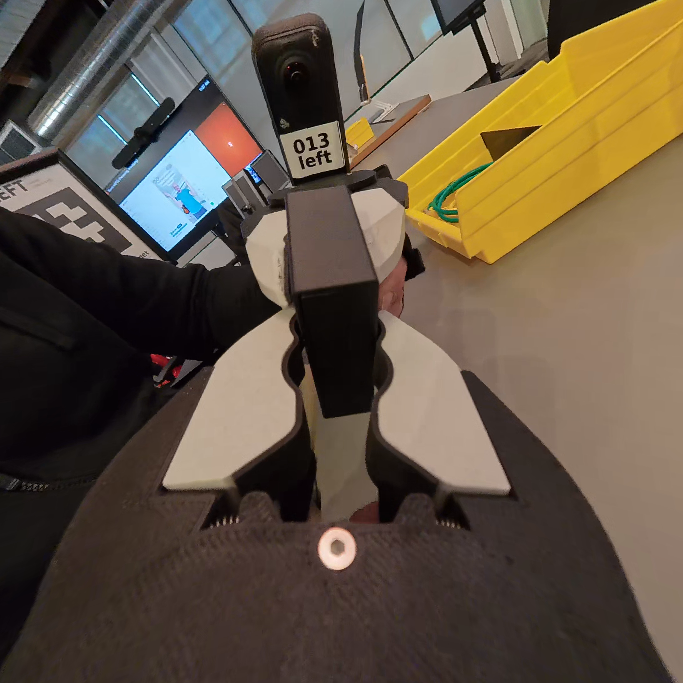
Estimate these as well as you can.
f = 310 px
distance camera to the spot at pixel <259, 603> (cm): 4.4
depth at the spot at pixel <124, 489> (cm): 6.0
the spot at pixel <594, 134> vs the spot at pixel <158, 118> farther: spot at pixel <158, 118>
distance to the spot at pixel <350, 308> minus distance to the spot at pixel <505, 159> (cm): -19.8
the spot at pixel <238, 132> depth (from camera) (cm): 310.5
